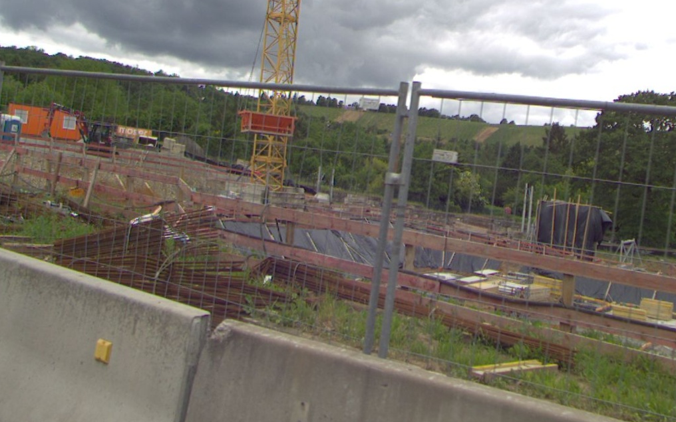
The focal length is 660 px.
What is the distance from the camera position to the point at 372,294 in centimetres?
729

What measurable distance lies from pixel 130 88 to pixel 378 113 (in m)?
1.95

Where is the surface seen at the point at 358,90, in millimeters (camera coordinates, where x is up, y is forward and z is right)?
(583, 3279, 105)

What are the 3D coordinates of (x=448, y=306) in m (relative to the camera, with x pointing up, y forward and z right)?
(-1.07, 7.54, 1.29)

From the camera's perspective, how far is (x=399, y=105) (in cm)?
312

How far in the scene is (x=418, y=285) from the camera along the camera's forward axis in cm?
763

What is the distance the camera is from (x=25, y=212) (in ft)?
36.8

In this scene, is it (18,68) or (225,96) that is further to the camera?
(18,68)

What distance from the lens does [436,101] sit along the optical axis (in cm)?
304

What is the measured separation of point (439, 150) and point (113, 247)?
6121 mm

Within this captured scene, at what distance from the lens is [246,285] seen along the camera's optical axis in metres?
7.66

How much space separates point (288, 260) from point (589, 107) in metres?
6.67

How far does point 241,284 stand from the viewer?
24.7 feet

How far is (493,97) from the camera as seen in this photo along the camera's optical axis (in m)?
2.89

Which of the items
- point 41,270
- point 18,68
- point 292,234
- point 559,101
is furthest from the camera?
point 292,234

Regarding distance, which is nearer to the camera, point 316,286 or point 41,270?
point 316,286

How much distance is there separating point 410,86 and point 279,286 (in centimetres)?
481

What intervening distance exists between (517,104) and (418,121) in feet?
1.59

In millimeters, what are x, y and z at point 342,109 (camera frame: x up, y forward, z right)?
(488, 3258, 28)

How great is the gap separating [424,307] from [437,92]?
192 inches

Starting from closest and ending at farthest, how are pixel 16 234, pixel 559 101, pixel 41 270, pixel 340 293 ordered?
1. pixel 559 101
2. pixel 340 293
3. pixel 41 270
4. pixel 16 234

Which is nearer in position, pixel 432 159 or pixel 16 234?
pixel 432 159

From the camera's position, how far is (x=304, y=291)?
25.4 ft
